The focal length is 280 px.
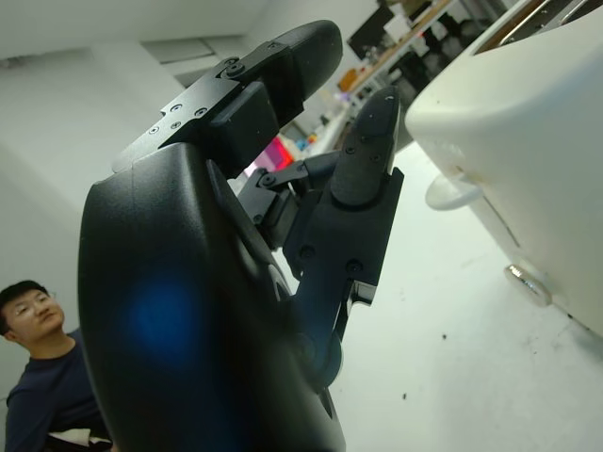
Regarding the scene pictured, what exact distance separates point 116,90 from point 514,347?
2876 millimetres

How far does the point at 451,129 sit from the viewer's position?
4.97 inches

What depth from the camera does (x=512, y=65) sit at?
115 millimetres

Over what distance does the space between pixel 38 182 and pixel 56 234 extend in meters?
0.351

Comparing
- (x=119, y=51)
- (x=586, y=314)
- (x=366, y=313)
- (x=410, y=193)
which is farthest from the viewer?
(x=119, y=51)

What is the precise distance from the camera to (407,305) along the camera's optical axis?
0.293m

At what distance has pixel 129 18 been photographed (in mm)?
2460

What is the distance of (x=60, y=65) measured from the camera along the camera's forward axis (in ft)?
6.850

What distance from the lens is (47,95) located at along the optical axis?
1.909m

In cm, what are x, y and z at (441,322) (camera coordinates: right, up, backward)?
(13.2, -9.3, -24.9)

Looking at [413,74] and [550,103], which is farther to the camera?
[413,74]

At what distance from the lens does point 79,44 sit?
7.438 ft

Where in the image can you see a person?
[43,378]

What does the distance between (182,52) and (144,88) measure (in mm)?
1048

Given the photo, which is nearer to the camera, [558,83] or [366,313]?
[558,83]

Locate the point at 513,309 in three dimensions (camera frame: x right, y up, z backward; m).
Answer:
(0.167, -0.069, -0.211)

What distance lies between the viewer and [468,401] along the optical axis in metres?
0.188

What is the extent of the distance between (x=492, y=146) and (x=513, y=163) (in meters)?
0.011
